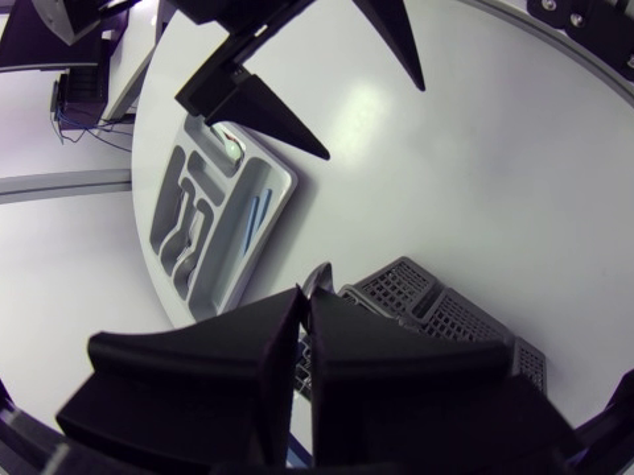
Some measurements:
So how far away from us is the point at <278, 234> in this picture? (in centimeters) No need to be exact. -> The depth is 43 centimeters.
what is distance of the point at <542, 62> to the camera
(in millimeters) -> About 189 millimeters.
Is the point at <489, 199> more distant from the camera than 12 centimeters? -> Yes
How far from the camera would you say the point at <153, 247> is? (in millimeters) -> About 598 millimeters from the camera.
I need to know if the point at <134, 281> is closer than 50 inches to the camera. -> Yes
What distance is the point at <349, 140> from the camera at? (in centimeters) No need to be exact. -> I'd say 34 centimeters.
